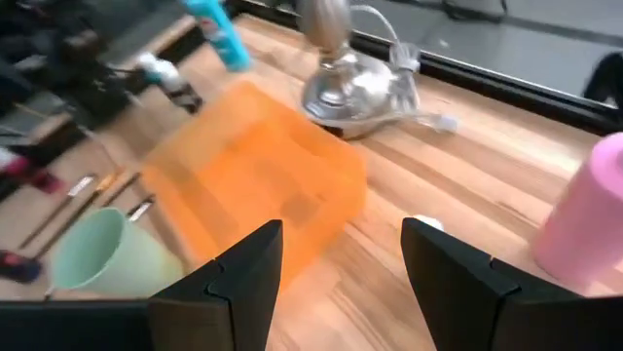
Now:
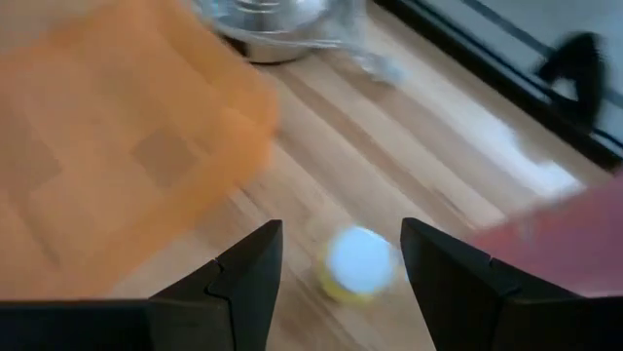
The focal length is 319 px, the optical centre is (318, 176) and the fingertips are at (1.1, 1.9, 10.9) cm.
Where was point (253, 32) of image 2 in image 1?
[342, 119]
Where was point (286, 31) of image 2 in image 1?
[365, 114]
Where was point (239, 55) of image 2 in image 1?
[335, 136]
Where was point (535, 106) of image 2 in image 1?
[587, 122]
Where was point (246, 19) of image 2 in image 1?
[338, 112]
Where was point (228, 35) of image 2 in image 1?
[326, 125]
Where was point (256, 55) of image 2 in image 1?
[346, 133]
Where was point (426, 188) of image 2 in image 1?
[490, 202]
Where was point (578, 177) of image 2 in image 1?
out of view
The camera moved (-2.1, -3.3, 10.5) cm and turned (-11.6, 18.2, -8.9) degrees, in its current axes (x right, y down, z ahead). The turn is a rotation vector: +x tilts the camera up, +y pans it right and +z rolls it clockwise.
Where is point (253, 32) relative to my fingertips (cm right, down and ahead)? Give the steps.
Match in image 1: (342, 119)
Lens distortion: small, but the shift is too small to rely on once the turn is undone
Depth ≈ 25.8 cm
Right of the camera = (x - centre x) · depth / focal length = (253 - 318) · 25.8 / 319 = -5.3 cm
Down from the camera = (y - centre y) · depth / focal length = (32 - 176) · 25.8 / 319 = -11.6 cm
Offset = (right, down, depth) - fingertips = (-5.3, -11.6, 25.8) - (1.1, 1.9, 10.9) = (-6.4, -13.5, 14.9) cm
Would closing now pinch that exact spot? no
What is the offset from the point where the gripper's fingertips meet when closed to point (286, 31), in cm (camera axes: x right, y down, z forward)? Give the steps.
Match in image 1: (365, 114)
Lens distortion: small
With the camera's turn undone = (365, 114) rotated by (11.6, -18.2, 8.9) degrees = (278, 44)
Shift in y = 44 - 31 = 13 px
Pixels from centre = 44 - 176 = -132 px
Depth = (focal length · move down - pixels from centre · move ahead) / shift = (319 · (-3.3) - (-132) · 10.5) / 13 = (-1052.7 - (-1386)) / 13 = 333.3 / 13 = 25.6 cm
Right of the camera = (x - centre x) · depth / focal length = (286 - 318) · 25.6 / 319 = -2.6 cm
Down from the camera = (y - centre y) · depth / focal length = (31 - 176) · 25.6 / 319 = -11.6 cm
Offset = (right, down, depth) - fingertips = (-2.6, -11.6, 25.6) - (1.1, 1.9, 10.9) = (-3.7, -13.5, 14.7) cm
Would closing now pinch that exact spot? no
